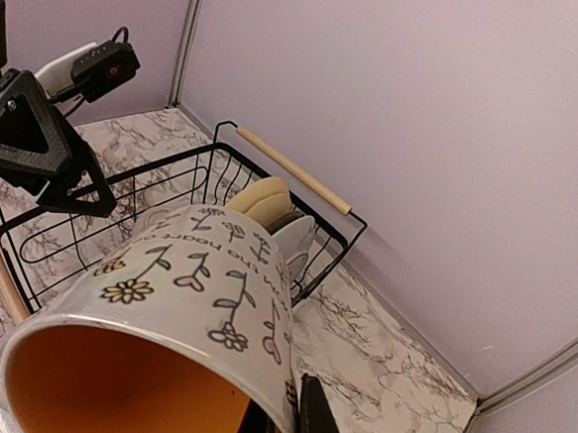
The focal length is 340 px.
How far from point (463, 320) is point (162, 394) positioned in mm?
614

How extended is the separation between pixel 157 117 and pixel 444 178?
76.6 centimetres

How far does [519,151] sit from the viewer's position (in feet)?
1.459

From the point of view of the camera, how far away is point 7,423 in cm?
27.9

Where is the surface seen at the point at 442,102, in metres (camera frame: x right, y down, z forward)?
(0.257, -0.190, 0.510)

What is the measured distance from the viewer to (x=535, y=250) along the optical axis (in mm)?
460

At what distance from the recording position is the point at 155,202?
666 mm

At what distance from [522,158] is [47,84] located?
0.601 meters

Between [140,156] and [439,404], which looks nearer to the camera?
[439,404]

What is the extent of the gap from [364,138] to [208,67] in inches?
20.56

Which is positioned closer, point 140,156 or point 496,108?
point 496,108

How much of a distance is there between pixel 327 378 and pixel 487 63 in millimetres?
566

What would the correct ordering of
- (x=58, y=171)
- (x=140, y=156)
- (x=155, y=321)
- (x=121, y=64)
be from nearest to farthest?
(x=155, y=321) → (x=58, y=171) → (x=121, y=64) → (x=140, y=156)

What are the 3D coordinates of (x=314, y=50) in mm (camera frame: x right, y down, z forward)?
(55, -341, 645)

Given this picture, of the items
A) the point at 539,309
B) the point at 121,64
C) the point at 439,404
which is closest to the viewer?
the point at 121,64

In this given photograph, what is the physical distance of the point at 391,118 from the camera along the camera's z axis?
0.584 m

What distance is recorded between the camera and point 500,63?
1.390 ft

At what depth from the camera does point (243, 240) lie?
5.27 inches

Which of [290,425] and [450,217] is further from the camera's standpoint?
[450,217]

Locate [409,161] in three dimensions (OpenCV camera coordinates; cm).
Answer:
(21.7, -9.9, 58.2)

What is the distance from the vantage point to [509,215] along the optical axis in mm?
481

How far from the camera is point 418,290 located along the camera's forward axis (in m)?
0.637

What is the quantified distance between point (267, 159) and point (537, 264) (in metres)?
0.630
